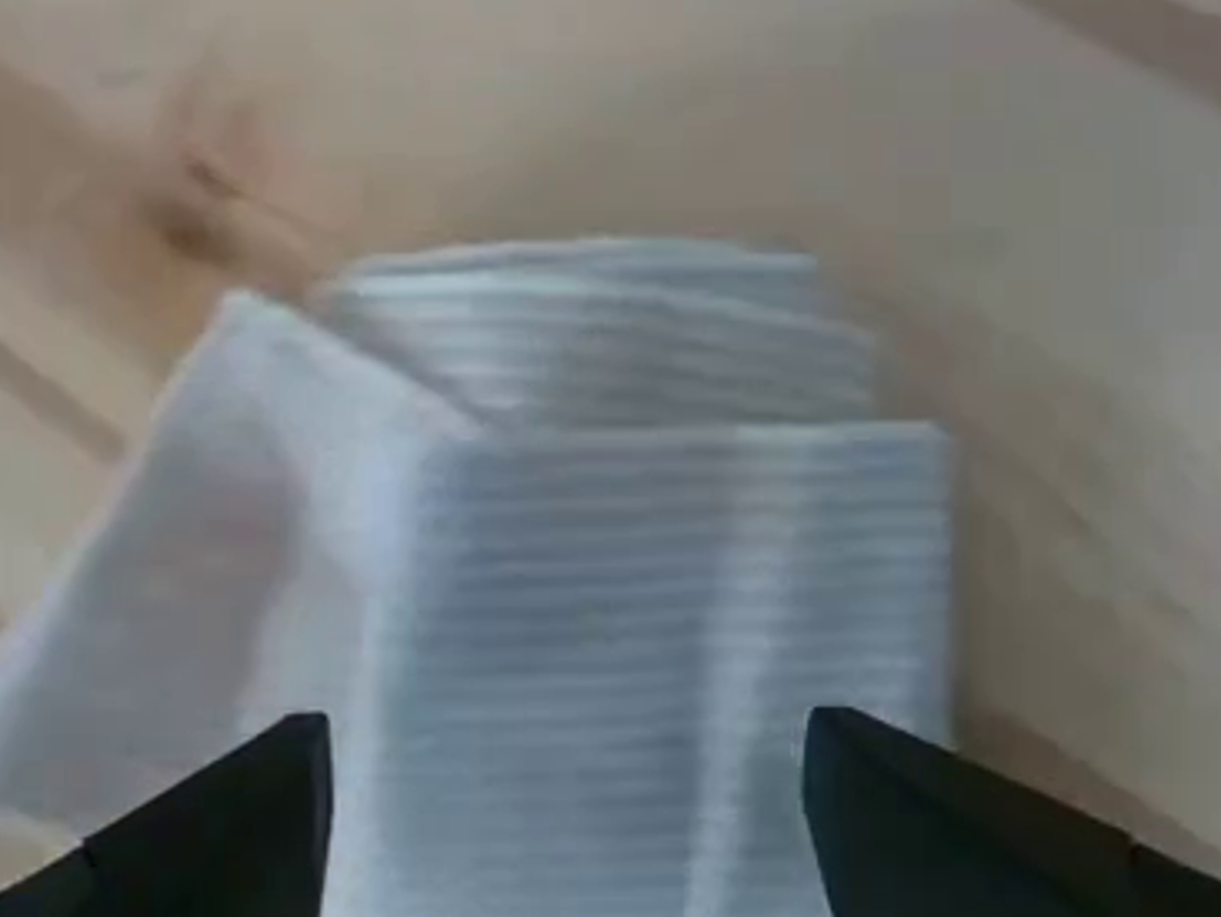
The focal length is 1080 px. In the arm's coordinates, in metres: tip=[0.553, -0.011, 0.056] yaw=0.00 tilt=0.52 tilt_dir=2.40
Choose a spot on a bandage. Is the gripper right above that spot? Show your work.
Bandage: at (552, 628)
Going straight down, the gripper lands at: (608, 741)
Error right in the image ≈ -0.005 m
Error up in the image ≈ 0.012 m
Image right, in the arm's axes = (cos(yaw), sin(yaw)) = (cos(0.00), sin(0.00)) = (1.000, 0.000)
Image up, in the arm's axes = (-sin(yaw), cos(yaw)) = (0.000, 1.000)
Move = error right × image right + error up × image up = -0.005 × (1.000, 0.000) + 0.012 × (0.000, 1.000) = (-0.005, 0.012) m
Goal = tip + move = (0.553, -0.011) + (-0.005, 0.012) = (0.548, 0.001) m
Length of the move = √((-0.005)² + 0.012²) = 0.013 m
Lined up (within 0.02 m)? 0.013 < 0.02, so yes
